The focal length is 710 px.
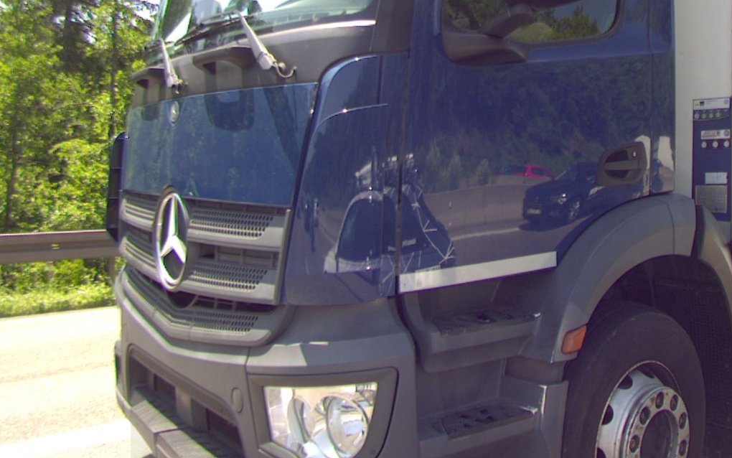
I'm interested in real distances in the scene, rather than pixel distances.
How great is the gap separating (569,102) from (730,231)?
111 cm

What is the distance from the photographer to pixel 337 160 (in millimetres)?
2140

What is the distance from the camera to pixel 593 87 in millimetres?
2447

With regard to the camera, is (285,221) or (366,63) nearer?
(366,63)

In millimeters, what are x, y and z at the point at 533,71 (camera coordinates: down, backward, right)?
(-500, -2280, 552)

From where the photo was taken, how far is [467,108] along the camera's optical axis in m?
2.15

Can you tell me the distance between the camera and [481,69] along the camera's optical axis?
2175mm

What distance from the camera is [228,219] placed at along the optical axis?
2.69m

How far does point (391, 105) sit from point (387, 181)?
0.22 metres

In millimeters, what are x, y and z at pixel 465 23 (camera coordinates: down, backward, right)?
(-599, -2107, 300)

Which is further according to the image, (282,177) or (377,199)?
(282,177)

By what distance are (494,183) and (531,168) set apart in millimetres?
152

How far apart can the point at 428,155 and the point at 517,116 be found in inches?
14.5

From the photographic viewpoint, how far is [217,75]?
2816mm

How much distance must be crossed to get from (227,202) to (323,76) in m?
0.69

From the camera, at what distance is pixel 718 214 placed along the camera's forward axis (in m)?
2.88

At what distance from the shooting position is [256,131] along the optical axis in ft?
8.21

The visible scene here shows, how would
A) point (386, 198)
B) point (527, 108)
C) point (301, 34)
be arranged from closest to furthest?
point (386, 198) → point (527, 108) → point (301, 34)

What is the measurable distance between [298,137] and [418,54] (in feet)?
1.74

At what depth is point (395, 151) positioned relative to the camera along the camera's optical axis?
205cm

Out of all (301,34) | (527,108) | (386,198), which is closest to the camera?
(386,198)

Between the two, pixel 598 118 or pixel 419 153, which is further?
pixel 598 118

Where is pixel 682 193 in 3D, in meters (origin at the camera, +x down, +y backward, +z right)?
(-0.13, -2.77, 1.29)
